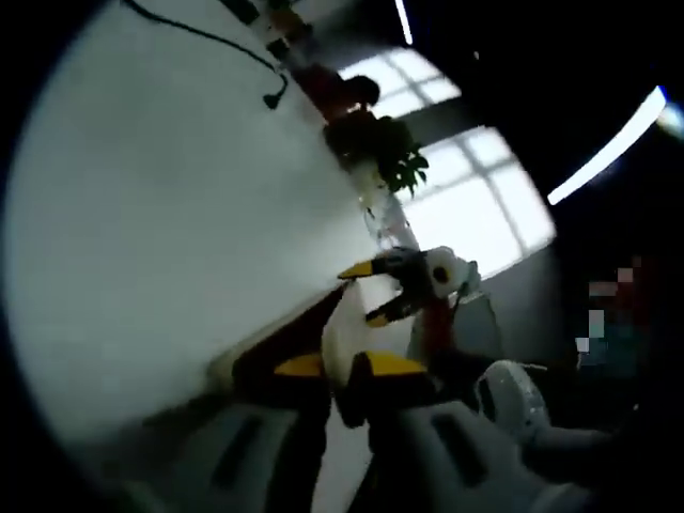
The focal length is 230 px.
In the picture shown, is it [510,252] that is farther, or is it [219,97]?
[510,252]

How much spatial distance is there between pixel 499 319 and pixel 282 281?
2.710 metres

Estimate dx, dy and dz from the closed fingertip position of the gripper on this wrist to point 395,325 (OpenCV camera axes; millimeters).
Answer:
(159, 185, 577)

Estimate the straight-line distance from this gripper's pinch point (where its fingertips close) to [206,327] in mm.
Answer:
108

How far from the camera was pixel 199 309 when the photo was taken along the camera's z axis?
5.57 inches

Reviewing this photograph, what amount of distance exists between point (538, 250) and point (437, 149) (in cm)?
180.9

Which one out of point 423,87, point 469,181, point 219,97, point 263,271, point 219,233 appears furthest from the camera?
point 423,87

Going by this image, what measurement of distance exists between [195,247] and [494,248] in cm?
273.6

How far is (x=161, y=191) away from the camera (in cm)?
13.9

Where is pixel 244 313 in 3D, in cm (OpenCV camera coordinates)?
(-9.6, 5.5, 18.5)

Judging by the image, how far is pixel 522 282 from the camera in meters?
2.049

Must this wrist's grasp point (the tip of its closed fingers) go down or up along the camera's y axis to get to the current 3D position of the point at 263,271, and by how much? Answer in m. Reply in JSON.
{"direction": "up", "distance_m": 0.030}

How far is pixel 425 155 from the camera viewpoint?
8.254 ft

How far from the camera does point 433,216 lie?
96.90 inches

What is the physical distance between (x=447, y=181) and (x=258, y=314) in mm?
2733

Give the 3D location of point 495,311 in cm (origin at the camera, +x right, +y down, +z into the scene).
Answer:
(170.7, 66.9, 213.6)

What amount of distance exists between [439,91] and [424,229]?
2.179 metres

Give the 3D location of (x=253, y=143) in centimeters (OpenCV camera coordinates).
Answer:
(-16.7, -19.5, 33.7)

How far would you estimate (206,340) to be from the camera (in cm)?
13.5

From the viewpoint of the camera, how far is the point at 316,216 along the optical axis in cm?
48.2

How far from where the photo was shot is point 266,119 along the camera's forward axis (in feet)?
1.430

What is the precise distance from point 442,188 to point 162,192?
8.968 ft

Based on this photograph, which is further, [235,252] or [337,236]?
[337,236]

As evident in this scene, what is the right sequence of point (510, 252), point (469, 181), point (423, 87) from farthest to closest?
point (423, 87) > point (469, 181) > point (510, 252)

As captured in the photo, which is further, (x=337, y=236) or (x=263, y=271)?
(x=337, y=236)

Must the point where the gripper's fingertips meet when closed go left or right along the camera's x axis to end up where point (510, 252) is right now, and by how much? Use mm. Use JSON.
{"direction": "right", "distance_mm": 1901}

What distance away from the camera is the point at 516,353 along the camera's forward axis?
1972 mm
